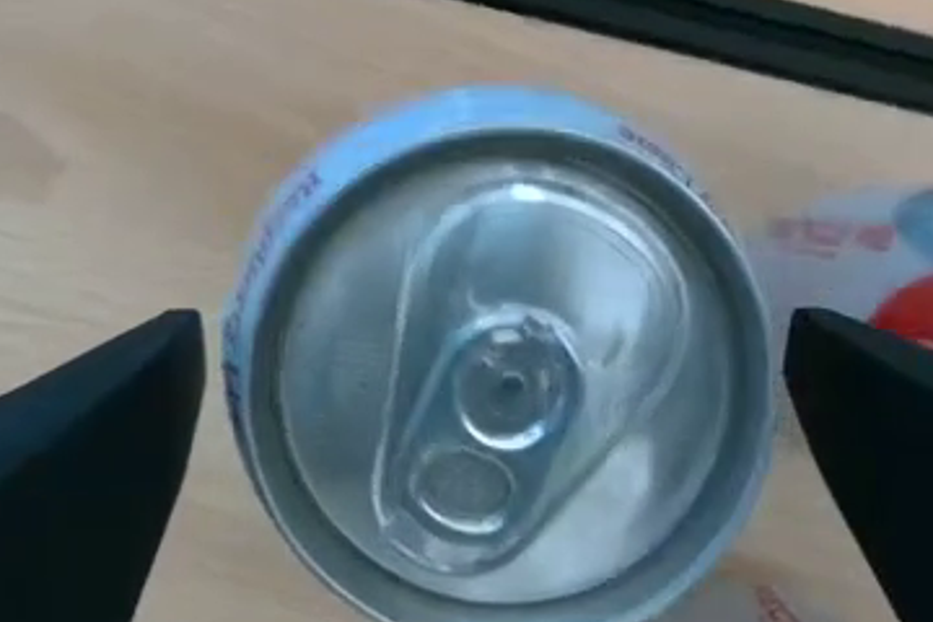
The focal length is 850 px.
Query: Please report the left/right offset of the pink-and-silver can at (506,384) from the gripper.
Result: It comes to 3 millimetres to the left.
